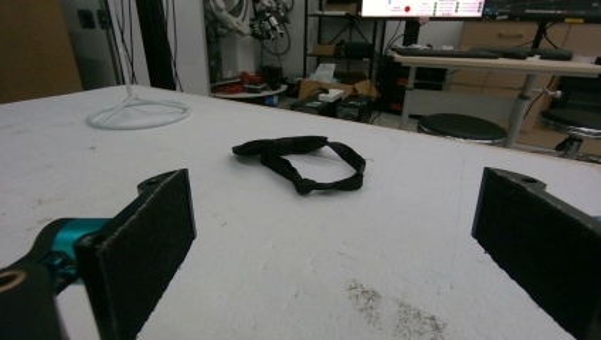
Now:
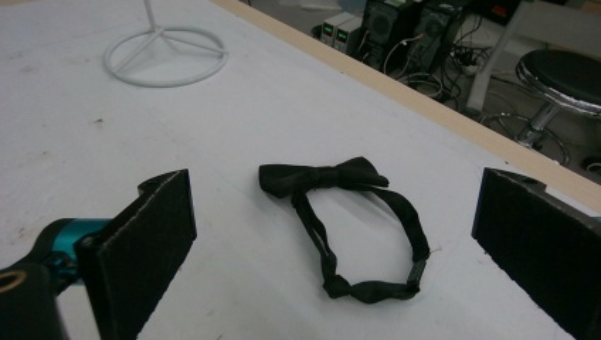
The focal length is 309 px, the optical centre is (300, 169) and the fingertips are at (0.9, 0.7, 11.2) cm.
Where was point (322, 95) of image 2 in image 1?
[268, 120]
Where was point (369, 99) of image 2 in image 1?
[304, 117]
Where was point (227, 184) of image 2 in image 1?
[208, 162]
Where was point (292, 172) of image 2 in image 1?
[258, 143]
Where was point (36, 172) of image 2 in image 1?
[42, 175]
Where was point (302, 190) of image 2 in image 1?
[267, 148]
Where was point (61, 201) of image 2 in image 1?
[70, 185]
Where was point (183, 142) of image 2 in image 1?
[166, 149]
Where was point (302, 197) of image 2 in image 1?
[269, 153]
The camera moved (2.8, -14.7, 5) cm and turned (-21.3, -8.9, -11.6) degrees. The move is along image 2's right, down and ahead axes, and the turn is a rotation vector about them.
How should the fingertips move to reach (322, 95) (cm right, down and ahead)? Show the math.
Same point in image 1: (268, 120)
Lens distortion: small
Without the rotation = (268, 120) rotated by (21.3, 8.9, 11.6) degrees = (340, -12)
Shift in y = -12 - 95 = -107 px
Pixels from centre = -12 - 169 = -181 px
Depth = (focal length * move down - pixels from centre * move ahead) / shift = (309 * (-14.7) - (-181) * 5) / (-107) = (-4542.3 - (-905)) / (-107) = -3637.3 / (-107) = 34.0 cm
Right of the camera = (x - centre x) * depth / focal length = (322 - 300) * 34.0 / 309 = 2.4 cm
Down from the camera = (y - centre y) * depth / focal length = (95 - 169) * 34.0 / 309 = -8.1 cm
From the fingertips = (right, down, depth) - fingertips = (2.4, -8.1, 34.0) - (0.9, 0.7, 11.2) = (1.5, -8.8, 22.8) cm
Between the fingers? no
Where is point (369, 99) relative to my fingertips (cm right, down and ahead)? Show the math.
Same point in image 1: (304, 117)
Lens distortion: small
Without the rotation = (304, 117) rotated by (21.3, 8.9, 11.6) degrees = (382, -10)
Shift in y = -10 - 99 = -109 px
Pixels from centre = -10 - 169 = -179 px
Depth = (focal length * move down - pixels from centre * move ahead) / shift = (309 * (-14.7) - (-179) * 5) / (-109) = (-4542.3 - (-895)) / (-109) = -3647.3 / (-109) = 33.5 cm
Right of the camera = (x - centre x) * depth / focal length = (369 - 300) * 33.5 / 309 = 7.5 cm
Down from the camera = (y - centre y) * depth / focal length = (99 - 169) * 33.5 / 309 = -7.6 cm
From the fingertips = (right, down, depth) - fingertips = (7.5, -7.6, 33.5) - (0.9, 0.7, 11.2) = (6.6, -8.3, 22.3) cm
Between the fingers? no
